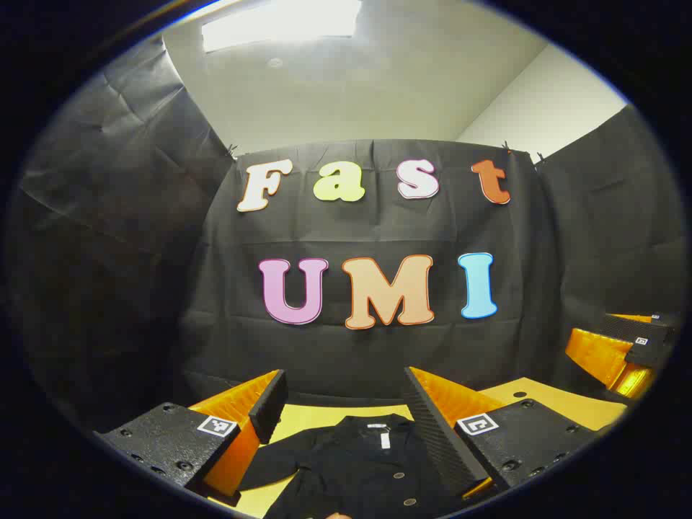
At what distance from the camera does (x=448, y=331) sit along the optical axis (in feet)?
2.41

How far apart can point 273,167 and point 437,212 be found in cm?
84.5

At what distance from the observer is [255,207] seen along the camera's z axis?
1009 millimetres

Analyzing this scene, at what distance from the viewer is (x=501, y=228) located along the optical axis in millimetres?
785

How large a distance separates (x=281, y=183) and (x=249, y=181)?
0.21 metres

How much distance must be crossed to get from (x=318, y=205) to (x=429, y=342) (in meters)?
0.77

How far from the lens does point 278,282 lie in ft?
2.88

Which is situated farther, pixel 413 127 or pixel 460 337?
pixel 413 127

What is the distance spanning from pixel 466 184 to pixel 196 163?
3.931 feet

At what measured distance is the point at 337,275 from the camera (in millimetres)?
840

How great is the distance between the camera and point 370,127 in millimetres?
2088

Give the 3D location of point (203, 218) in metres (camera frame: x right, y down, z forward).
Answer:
(-0.702, -0.231, 0.954)

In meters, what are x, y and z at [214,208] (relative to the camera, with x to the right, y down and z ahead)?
(-0.675, -0.299, 1.008)

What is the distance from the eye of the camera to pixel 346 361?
76.0 cm

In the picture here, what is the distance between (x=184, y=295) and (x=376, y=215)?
3.070ft

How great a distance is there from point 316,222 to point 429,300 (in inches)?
22.24

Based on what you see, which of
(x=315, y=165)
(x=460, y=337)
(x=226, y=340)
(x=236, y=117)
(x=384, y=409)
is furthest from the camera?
(x=236, y=117)

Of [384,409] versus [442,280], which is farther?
[442,280]

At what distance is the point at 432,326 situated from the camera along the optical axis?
748 millimetres

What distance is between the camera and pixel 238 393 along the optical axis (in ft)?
0.32

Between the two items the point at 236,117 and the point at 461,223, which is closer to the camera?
the point at 461,223

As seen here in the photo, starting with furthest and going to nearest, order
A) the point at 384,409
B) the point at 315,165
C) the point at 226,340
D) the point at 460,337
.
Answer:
the point at 315,165 → the point at 226,340 → the point at 460,337 → the point at 384,409

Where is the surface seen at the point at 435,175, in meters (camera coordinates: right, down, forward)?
(0.394, -0.420, 0.886)
